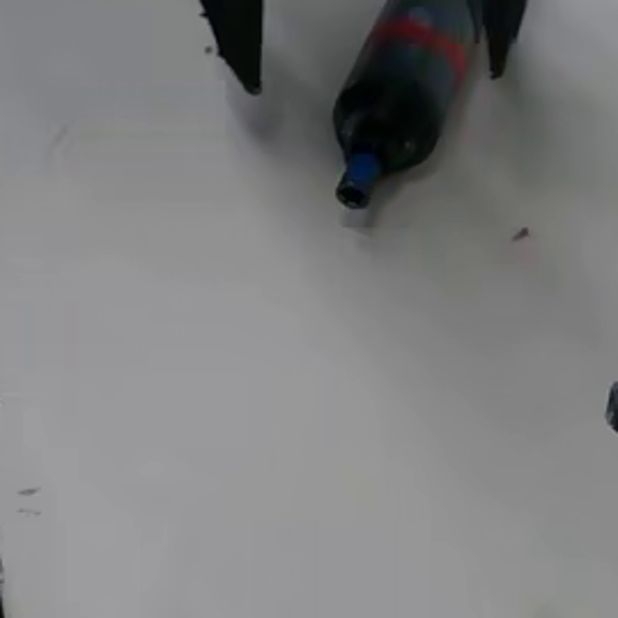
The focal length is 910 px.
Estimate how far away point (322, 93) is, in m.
0.305
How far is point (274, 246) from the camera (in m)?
0.272
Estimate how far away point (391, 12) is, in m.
0.286
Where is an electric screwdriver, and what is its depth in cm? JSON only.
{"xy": [412, 72], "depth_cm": 26.7}
